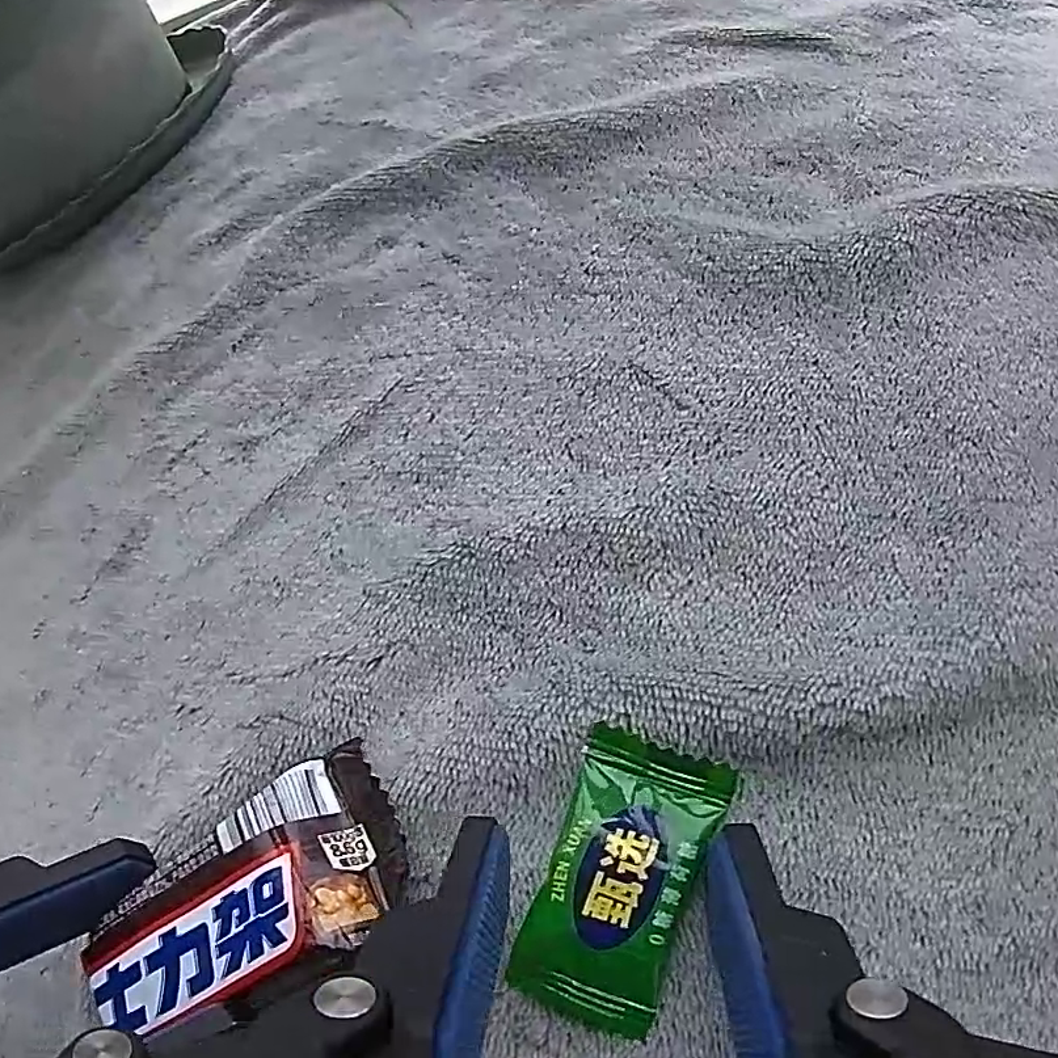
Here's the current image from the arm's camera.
Imagine the robot picked up the green candy at (590, 945) and placed it at the potted spider plant at (15, 93). Would it have moved the object closer to the camera or farther from the camera?
=> Farther.
Tell me which way the potted spider plant at (15, 93) should move sideways to be centred in the frame.
=> Right.
Toward the potted spider plant at (15, 93), does the green candy at (590, 945) need to move up or down in the image?
=> Up.
